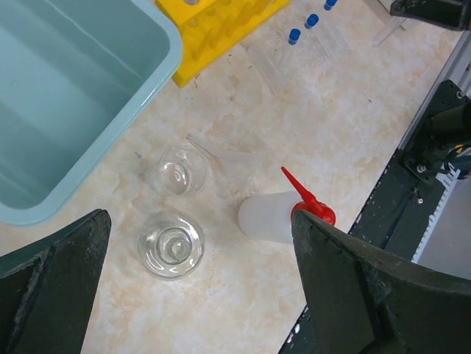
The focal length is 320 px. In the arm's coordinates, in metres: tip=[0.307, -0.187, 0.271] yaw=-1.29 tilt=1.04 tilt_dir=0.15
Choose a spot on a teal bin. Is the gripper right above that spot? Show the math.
Teal bin: at (21, 79)
Spot straight below the gripper: (154, 224)
Error right in the image: about -0.162 m
Error up in the image: about 0.168 m
Image right, in the arm's axes = (cos(yaw), sin(yaw)) = (cos(-1.29), sin(-1.29)) = (0.277, -0.961)
Image up, in the arm's axes = (-sin(yaw), cos(yaw)) = (0.961, 0.277)
Move = error right * image right + error up * image up = -0.162 * (0.277, -0.961) + 0.168 * (0.961, 0.277) = (0.117, 0.202) m
Goal = tip + move = (0.307, -0.187) + (0.117, 0.202) = (0.424, 0.015) m
Distance to move = sqrt(0.117^2 + 0.202^2) = 0.233 m
Lined up (within 0.02 m)? 0.233 >= 0.02, so no
